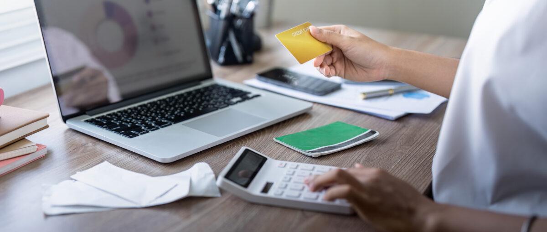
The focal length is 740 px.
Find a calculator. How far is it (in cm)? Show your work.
Position in the image: (276, 183)
Endpoints: (224, 168), (353, 211)
Apparent size = sqrt((353 - 224)^2 + (211 - 168)^2) = 136 px
Actual size ≈ 16.3 cm
Depth = focal length * actual size / apparent size = 740 * 16.3 / 136 = 88.7 cm
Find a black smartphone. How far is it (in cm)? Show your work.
Position in the image: (298, 81)
Endpoints: (256, 74), (338, 89)
Apparent size = sqrt((338 - 256)^2 + (89 - 74)^2) = 83 px
Actual size ≈ 14.0 cm
Depth = focal length * actual size / apparent size = 740 * 14.0 / 83 = 124.8 cm
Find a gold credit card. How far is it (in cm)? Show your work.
Position in the image: (302, 43)
Endpoints: (279, 33), (325, 53)
Apparent size = sqrt((325 - 279)^2 + (53 - 33)^2) = 50 px
Actual size ≈ 7.0 cm
Depth = focal length * actual size / apparent size = 740 * 7.0 / 50 = 103.6 cm
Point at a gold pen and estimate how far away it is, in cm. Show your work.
Position in the image: (387, 92)
Endpoints: (361, 96), (419, 89)
Apparent size = sqrt((419 - 361)^2 + (96 - 89)^2) = 58 px
Actual size ≈ 9.4 cm
Depth = focal length * actual size / apparent size = 740 * 9.4 / 58 = 119.9 cm
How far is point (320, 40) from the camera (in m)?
1.06
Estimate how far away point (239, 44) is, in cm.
139.1
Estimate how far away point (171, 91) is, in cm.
116.3
